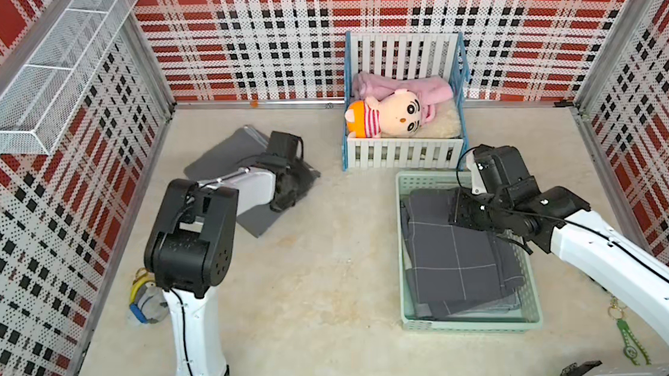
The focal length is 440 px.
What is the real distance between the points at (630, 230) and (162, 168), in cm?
113.5
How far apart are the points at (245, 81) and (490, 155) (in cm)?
80.9
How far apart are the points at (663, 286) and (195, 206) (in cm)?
56.6
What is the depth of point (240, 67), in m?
1.207
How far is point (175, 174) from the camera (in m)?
1.086
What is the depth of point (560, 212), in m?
0.568
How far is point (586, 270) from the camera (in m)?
0.535
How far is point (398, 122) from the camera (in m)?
1.004
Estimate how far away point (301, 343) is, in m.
0.832
